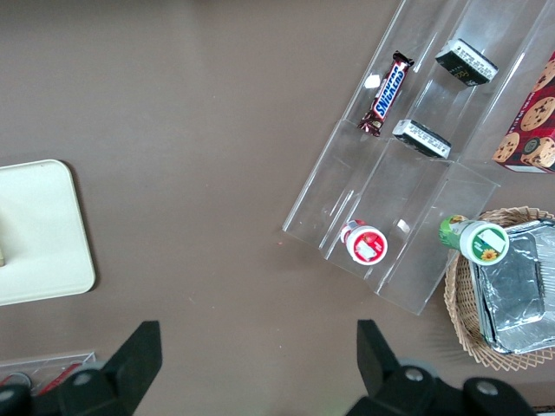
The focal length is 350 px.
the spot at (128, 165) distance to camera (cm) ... 61.2
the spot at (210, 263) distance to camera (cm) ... 64.1
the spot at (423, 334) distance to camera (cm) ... 67.5
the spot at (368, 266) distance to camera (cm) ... 59.1
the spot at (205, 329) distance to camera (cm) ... 65.6
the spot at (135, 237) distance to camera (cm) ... 63.0
